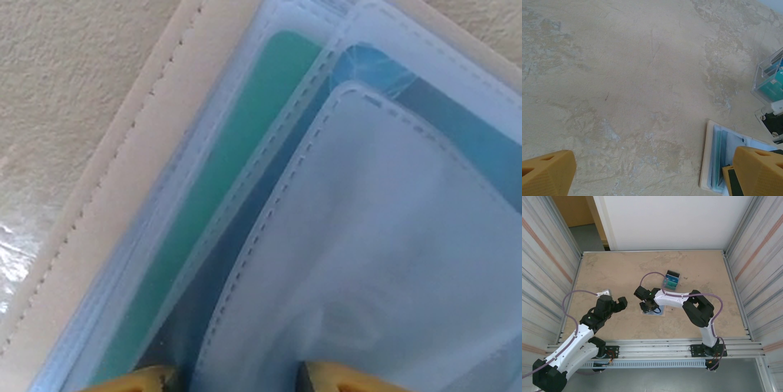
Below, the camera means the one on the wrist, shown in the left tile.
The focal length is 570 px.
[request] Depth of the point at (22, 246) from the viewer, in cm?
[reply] 10.3
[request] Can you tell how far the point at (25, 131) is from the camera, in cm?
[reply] 9.9
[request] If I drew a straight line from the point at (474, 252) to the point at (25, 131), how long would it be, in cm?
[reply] 7.8
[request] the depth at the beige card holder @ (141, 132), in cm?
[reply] 9.8
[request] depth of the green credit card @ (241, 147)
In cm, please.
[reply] 8.8
